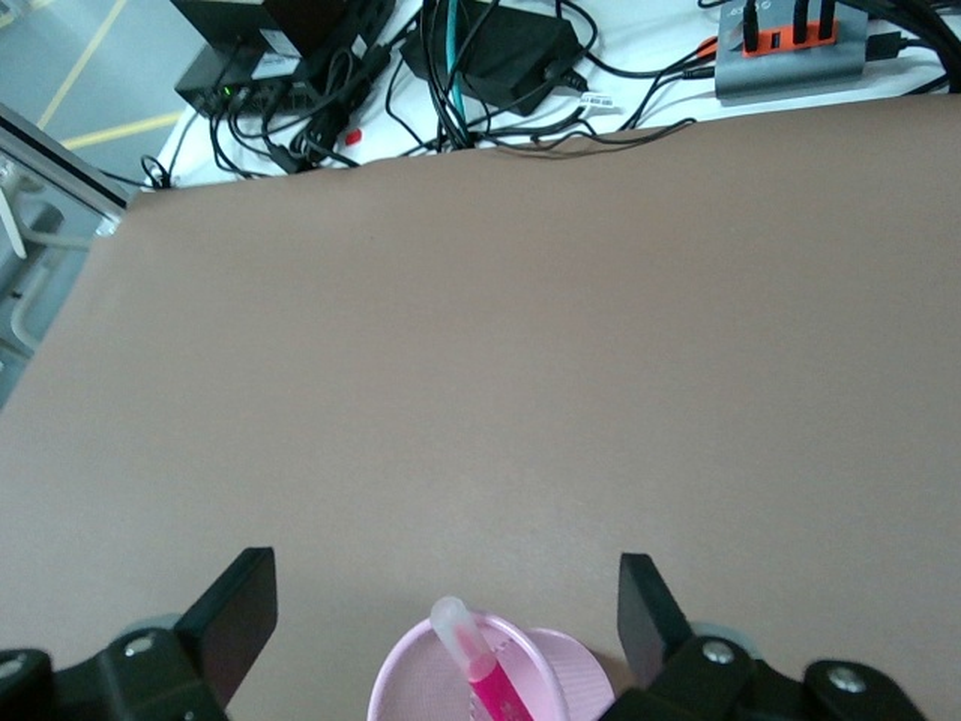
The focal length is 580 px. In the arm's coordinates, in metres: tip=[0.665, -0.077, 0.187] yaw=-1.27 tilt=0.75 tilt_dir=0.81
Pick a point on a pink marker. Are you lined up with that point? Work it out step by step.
Pink marker: at (452, 622)
Where the gripper would land if it went straight down: (614, 647)
Gap right in the image ≈ -0.039 m
Gap up in the image ≈ 0.002 m
Image right, in the arm's axes = (cos(yaw), sin(yaw)) = (cos(-1.27), sin(-1.27)) = (0.296, -0.955)
Image up, in the arm's axes = (-sin(yaw), cos(yaw)) = (0.955, 0.296)
Move = gap right × image right + gap up × image up = -0.039 × (0.296, -0.955) + 0.002 × (0.955, 0.296) = (-0.010, 0.038) m
Goal = tip + move = (0.665, -0.077) + (-0.010, 0.038) = (0.655, -0.039) m
Length of the move = √((-0.010)² + 0.038²) = 0.039 m
Lined up (within 0.02 m)? 0.039 ≥ 0.02, so no
